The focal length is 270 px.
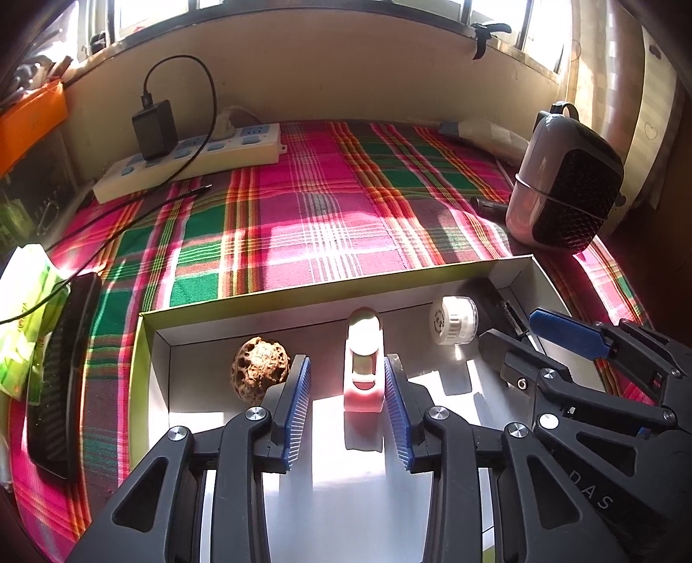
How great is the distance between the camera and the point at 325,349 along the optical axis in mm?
140

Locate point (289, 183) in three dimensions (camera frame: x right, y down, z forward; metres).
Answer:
(-0.053, -0.105, 0.234)

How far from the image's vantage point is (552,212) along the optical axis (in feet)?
0.55

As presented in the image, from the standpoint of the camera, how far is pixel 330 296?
0.434 feet

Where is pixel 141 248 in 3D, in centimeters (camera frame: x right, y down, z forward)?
(-17.4, -3.9, 17.6)

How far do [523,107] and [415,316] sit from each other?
0.54m

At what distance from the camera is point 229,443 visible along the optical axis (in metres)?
0.06

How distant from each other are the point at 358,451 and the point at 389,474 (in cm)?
1.9

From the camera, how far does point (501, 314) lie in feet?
0.44

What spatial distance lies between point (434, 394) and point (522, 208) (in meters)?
0.17

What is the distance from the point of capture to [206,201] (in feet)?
0.70

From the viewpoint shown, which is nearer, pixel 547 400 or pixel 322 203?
pixel 547 400

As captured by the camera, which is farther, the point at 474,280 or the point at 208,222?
the point at 208,222

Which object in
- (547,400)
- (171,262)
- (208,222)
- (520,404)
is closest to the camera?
(547,400)

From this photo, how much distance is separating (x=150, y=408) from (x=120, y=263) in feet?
0.48

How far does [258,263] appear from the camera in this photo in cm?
17.2

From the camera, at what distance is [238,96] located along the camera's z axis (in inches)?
11.23

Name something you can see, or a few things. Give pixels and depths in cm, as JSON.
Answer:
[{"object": "white power strip", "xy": [234, 158], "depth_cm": 24.0}, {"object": "ribbed lid", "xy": [452, 319], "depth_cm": 12.7}, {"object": "red-and-green plaid cloth", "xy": [302, 216], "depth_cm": 20.4}, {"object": "brown pitted walnut-like ball", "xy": [259, 368], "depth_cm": 10.4}]
